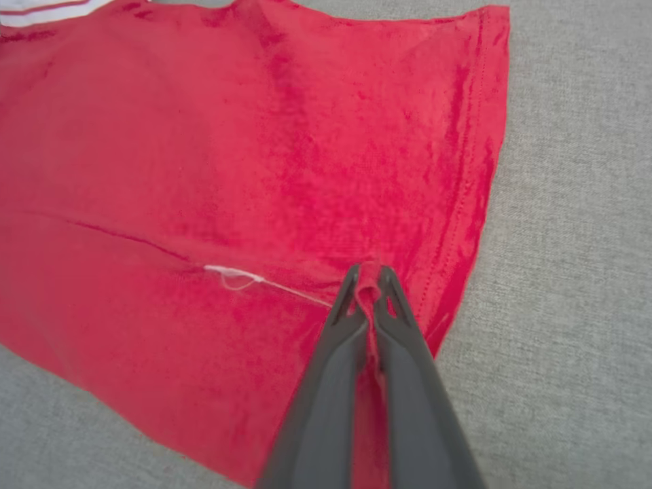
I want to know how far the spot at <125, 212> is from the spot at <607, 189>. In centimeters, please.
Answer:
around 23.5 cm
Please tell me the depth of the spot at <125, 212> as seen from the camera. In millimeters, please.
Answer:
around 184 mm
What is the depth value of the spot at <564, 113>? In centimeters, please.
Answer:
around 15.3 cm
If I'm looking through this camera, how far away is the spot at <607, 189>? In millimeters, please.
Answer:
around 135 mm
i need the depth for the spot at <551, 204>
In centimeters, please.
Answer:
around 13.8 cm
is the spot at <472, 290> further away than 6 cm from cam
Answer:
yes
